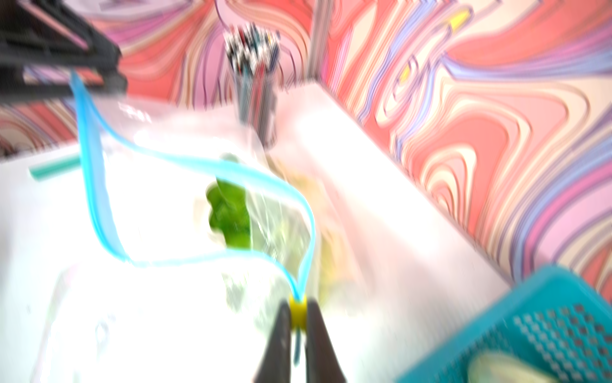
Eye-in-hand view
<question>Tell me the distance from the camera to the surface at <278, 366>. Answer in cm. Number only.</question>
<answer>6.0</answer>
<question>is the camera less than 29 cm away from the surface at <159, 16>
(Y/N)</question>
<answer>N</answer>
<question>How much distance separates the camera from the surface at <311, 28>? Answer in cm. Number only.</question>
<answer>56.6</answer>
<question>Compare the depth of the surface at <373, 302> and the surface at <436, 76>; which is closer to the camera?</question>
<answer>surface at <373, 302></answer>
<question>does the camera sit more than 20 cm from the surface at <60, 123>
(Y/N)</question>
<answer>Y</answer>
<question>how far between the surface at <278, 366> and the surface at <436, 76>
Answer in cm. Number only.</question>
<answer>48.4</answer>
